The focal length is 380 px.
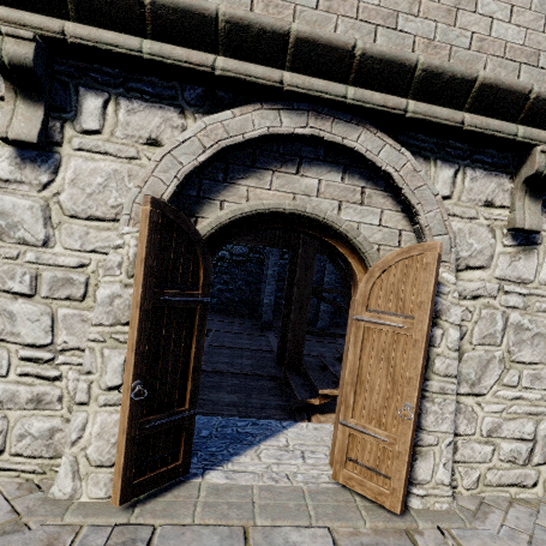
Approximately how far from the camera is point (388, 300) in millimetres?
3796

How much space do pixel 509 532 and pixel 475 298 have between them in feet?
7.87

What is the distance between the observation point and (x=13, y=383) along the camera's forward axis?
12.3 ft

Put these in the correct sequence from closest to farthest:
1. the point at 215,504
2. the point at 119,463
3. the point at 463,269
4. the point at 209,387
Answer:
the point at 119,463
the point at 215,504
the point at 463,269
the point at 209,387

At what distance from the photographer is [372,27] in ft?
11.9

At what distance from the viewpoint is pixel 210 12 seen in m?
3.48

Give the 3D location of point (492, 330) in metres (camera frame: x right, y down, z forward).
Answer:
(2.51, 0.66, 4.10)

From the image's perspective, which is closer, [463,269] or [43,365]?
[43,365]

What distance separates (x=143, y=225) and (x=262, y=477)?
292 cm

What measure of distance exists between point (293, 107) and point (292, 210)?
3.13 feet

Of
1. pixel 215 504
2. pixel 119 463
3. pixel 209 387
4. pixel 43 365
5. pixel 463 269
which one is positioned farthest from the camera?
pixel 209 387

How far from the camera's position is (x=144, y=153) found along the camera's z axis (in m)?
3.85

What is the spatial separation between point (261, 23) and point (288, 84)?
507 mm

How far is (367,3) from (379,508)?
4.84 metres

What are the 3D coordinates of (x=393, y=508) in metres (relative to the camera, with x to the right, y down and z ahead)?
(1.17, 2.29, 3.46)

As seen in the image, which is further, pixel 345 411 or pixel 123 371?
pixel 345 411

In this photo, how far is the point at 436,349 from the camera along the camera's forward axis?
12.4ft

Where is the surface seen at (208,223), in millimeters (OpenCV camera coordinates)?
(-602, -457, 3844)

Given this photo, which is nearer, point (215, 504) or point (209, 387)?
point (215, 504)

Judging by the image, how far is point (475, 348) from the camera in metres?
4.08

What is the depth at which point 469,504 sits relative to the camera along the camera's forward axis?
3877 mm

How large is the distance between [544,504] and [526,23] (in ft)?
17.0

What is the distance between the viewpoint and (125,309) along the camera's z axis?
3.57 meters
